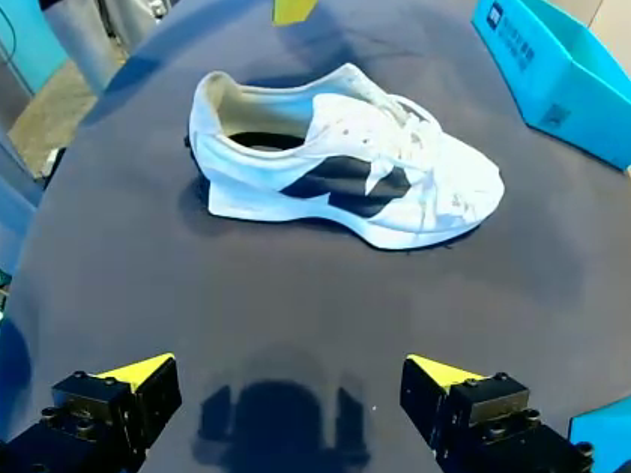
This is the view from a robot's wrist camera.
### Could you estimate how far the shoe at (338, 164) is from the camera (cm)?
21.9 centimeters

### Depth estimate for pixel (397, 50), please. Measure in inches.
16.9 inches

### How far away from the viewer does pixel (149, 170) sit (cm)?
30.3 centimeters

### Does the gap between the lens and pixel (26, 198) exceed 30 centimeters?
Yes

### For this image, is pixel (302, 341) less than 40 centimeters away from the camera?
Yes

